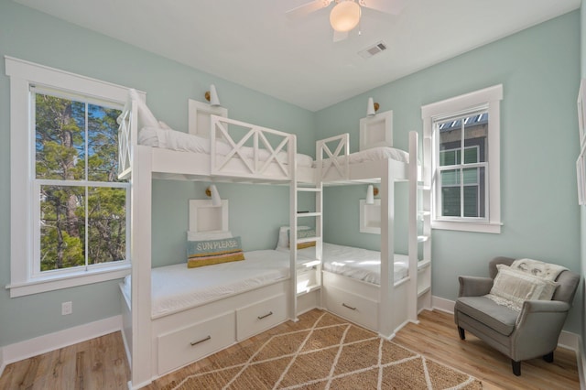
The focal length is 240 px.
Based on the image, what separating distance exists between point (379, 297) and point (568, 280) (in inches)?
60.9

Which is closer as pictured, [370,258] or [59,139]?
[59,139]

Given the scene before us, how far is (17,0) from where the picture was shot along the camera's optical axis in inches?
85.4

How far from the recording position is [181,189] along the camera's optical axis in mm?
3105

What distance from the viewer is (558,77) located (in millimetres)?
2354

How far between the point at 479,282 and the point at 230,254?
9.22 ft

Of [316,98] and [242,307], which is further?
[316,98]

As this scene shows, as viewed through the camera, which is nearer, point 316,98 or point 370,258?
point 370,258

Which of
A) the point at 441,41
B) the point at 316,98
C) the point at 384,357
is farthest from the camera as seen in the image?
the point at 316,98

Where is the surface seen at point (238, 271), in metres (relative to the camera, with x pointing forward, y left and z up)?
(2.70, 0.61, -0.85)

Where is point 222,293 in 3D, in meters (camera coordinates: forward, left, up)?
(2.31, 0.67, -0.94)

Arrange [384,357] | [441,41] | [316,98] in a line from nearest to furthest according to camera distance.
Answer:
[384,357] → [441,41] → [316,98]

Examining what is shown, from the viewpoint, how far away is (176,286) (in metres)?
2.22

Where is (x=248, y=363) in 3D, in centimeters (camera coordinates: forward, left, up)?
(212, 39, -148)

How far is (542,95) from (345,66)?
2.09 m

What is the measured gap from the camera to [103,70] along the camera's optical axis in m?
2.60

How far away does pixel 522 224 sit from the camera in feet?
8.40

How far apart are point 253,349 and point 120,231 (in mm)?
2010

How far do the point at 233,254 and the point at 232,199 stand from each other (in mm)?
837

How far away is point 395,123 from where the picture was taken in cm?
360

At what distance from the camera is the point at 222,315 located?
2.33m

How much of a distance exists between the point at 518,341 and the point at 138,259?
10.0ft

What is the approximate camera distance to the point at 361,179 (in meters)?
2.85
